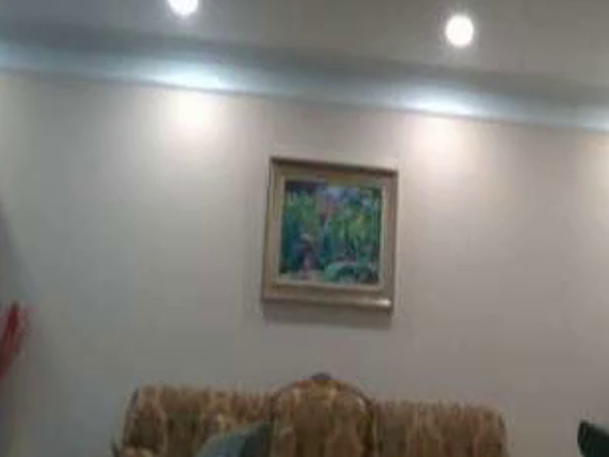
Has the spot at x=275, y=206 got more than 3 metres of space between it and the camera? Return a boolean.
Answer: True
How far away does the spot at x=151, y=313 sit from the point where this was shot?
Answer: It's roughly 3.83 metres from the lens.
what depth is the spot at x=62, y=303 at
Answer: I'd estimate 3.84 metres.
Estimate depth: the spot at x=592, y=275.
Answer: 3.83 metres, roughly.
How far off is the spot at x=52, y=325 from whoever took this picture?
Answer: It's about 3.82 metres away.
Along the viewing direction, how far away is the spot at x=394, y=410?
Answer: The depth is 3.48 metres.
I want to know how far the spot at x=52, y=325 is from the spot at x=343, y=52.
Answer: I get 2.07 metres.
